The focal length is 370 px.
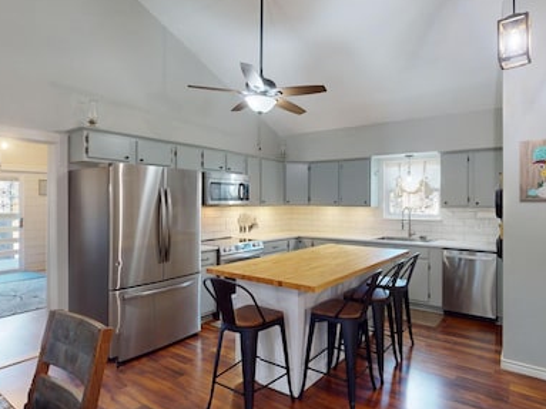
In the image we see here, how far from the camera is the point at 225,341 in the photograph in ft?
12.4

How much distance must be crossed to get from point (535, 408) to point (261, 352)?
6.40ft

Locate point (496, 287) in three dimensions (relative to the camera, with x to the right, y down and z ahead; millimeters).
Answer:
(2525, 930, 3830)

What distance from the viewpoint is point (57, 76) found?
3.71 metres

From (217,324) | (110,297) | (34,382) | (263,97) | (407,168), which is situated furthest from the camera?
(407,168)

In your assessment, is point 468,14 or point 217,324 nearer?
point 468,14

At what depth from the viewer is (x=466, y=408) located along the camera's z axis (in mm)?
2339

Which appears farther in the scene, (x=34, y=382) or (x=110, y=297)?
(x=110, y=297)

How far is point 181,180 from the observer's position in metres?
3.90

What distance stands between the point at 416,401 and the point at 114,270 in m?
2.68

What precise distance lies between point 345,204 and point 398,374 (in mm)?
2879

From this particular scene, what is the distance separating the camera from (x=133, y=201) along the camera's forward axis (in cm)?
350

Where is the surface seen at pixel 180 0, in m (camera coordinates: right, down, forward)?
(-0.96, -2.19, 4.08)

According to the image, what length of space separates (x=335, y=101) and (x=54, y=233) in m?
3.54

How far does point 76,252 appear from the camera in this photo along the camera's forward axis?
12.3ft

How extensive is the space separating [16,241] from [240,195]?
212 inches

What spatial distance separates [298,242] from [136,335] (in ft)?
8.89

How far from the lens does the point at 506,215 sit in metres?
2.83

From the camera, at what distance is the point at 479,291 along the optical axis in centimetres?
393

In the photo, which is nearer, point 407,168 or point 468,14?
point 468,14

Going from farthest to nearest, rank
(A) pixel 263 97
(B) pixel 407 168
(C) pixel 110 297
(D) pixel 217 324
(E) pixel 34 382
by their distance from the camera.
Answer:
1. (B) pixel 407 168
2. (D) pixel 217 324
3. (C) pixel 110 297
4. (A) pixel 263 97
5. (E) pixel 34 382

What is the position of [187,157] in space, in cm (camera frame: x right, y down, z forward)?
(-98, -56, 454)

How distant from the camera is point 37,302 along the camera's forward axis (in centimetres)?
562
